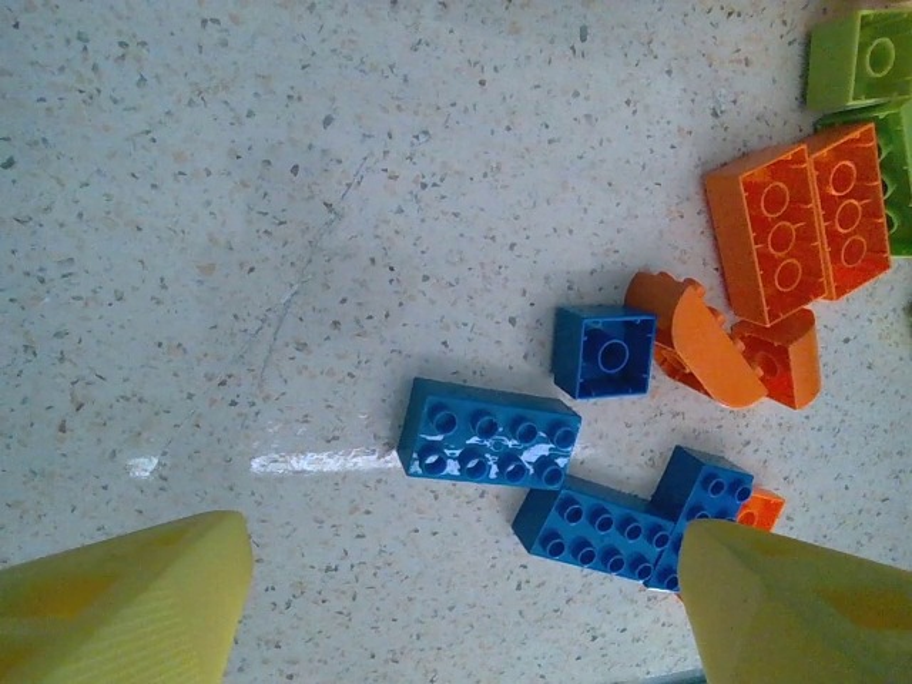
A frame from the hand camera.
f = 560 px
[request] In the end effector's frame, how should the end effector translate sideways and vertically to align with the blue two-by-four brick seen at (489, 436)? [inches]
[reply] 0.4 in right / 1.9 in down
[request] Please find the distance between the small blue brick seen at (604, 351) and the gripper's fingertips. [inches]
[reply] 5.3 in
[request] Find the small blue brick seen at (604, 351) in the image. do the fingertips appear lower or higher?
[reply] lower
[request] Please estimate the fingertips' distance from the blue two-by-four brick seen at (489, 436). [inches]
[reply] 4.3 in
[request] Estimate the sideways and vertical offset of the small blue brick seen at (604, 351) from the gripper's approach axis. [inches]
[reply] 2.1 in right / 1.1 in down
